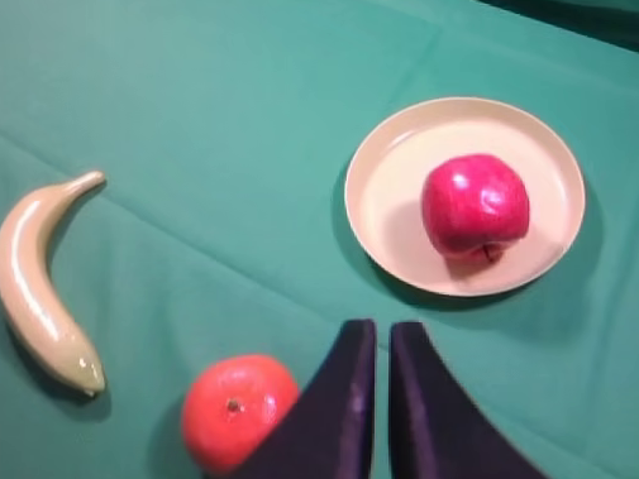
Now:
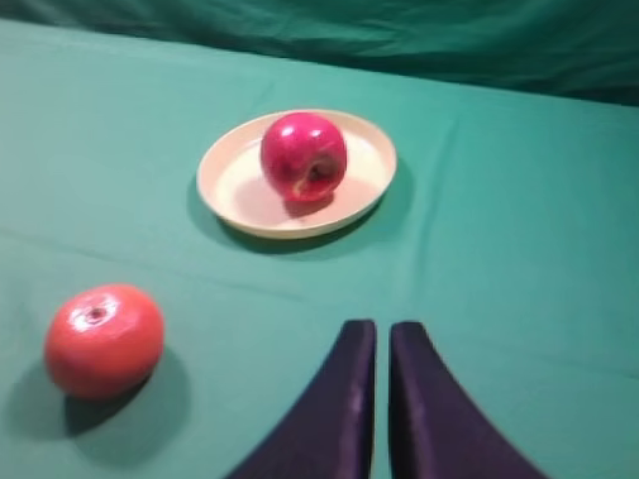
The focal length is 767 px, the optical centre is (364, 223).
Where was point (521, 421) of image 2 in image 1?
out of view
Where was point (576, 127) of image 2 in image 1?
out of view
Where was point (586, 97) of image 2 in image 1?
out of view
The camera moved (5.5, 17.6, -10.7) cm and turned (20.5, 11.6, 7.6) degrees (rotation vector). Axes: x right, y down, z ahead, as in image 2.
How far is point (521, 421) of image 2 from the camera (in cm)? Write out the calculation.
Same point in image 1: out of view, so can't triangulate
Depth by eye ≈ 46.2 cm
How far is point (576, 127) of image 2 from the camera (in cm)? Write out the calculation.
Same point in image 1: out of view, so can't triangulate
Depth by eye ≈ 74.0 cm
